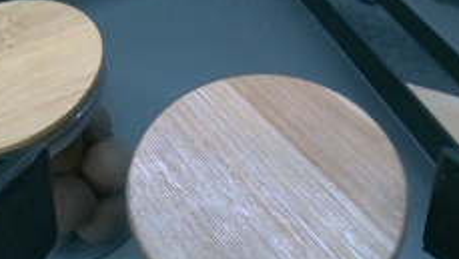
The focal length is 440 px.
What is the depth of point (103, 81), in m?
0.135
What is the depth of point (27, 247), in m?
0.082
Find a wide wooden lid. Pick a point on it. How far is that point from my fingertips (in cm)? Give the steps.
Where the fingertips would meet: at (236, 160), depth ≈ 11.2 cm
Wide wooden lid: at (269, 195), depth ≈ 10.0 cm
Forward = object depth - fingertip depth = 10.0 - 11.2 = -1.2 cm
Right of the fingertips ≈ 0.7 cm
Down from the fingertips ≈ 0.7 cm
Total distance = √(forward² + right² + down²) = √((-1.2)² + 0.7² + 0.7²) = 1.6 cm
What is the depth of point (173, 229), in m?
0.097
